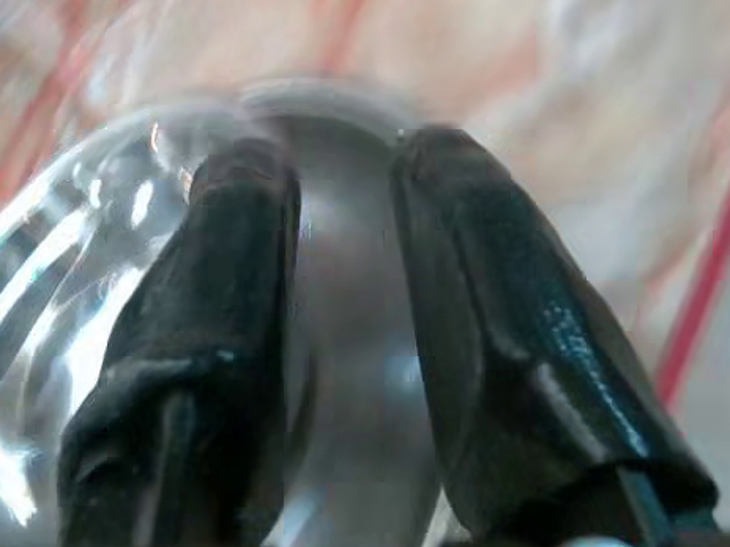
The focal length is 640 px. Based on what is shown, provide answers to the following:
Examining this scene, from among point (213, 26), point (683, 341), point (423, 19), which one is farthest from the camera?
point (213, 26)

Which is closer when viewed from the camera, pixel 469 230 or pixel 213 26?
pixel 469 230

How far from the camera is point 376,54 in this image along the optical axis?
0.890 ft

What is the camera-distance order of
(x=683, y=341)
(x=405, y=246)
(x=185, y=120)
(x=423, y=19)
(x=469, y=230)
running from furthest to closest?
(x=423, y=19) → (x=185, y=120) → (x=683, y=341) → (x=405, y=246) → (x=469, y=230)

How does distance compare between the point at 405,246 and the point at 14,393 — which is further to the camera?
the point at 14,393

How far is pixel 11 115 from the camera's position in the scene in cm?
50.1

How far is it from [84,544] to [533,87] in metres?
0.192

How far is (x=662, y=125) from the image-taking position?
18.2 centimetres

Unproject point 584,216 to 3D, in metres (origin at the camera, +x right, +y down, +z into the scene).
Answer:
(0.059, -0.016, 0.177)

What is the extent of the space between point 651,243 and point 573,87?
65mm

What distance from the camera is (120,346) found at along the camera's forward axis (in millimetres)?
67

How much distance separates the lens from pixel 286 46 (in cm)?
31.7

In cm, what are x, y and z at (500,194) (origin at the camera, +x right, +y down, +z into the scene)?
(1.5, -0.9, 7.4)

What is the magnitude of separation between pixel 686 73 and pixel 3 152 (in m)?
0.462

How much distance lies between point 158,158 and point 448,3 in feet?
0.473

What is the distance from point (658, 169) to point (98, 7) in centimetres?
49.6

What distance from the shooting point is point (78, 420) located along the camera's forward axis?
6.9 cm

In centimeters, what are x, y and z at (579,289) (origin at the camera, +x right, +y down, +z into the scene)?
(2.2, 0.2, 6.7)

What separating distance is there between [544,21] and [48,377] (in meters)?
0.205

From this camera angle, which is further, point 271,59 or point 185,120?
point 271,59

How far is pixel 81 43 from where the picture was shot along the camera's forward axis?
49.2cm

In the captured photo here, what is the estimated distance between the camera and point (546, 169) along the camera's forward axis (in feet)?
0.627

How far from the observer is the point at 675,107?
0.603ft
